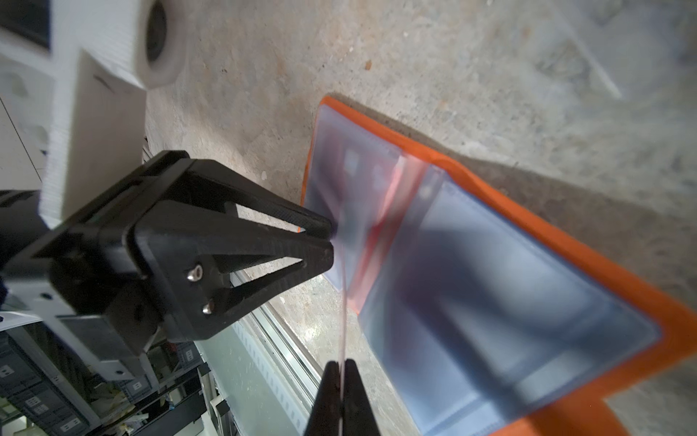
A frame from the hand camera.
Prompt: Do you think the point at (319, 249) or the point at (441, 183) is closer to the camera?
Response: The point at (441, 183)

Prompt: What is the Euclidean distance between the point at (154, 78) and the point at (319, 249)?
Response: 8.4 cm

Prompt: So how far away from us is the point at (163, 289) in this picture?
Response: 9.8 cm

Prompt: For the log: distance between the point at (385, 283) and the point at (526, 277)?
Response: 6.2 cm

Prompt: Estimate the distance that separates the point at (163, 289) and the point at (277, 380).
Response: 24.1 cm

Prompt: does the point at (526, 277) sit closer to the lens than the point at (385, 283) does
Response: Yes

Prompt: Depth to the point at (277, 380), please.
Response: 29.3 cm

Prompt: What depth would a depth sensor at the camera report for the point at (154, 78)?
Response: 8.1 cm

